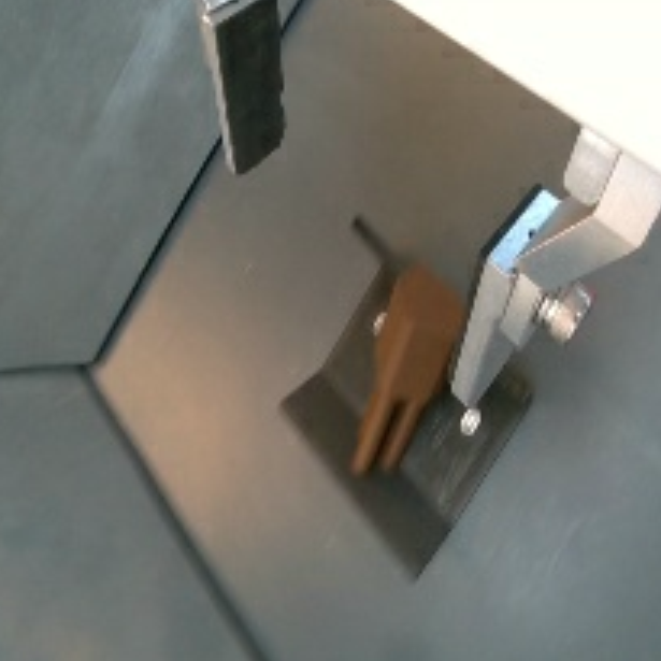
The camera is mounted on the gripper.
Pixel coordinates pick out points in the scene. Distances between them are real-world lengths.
**For the log: distance between pixel (291, 546) and pixel (359, 320)?**
Just about 13.1 cm.

**For the log: distance between pixel (30, 162) and pixel (62, 1)?**
Just about 9.4 cm.

**For the log: distance between pixel (191, 601) and pixel (565, 388)?**
Just about 27.8 cm.

**Camera distance of pixel (582, 562)?**
Pixel (582, 562) sits about 29.2 cm away.

**Give me the depth of pixel (291, 546).**
Close to 35.9 cm.

**Tell me the distance from the viewpoint to pixel (191, 601).**
Depth: 36.1 cm.

**If I'm looking through this camera, how far away is pixel (565, 388)?**
Estimated at 30.7 cm.

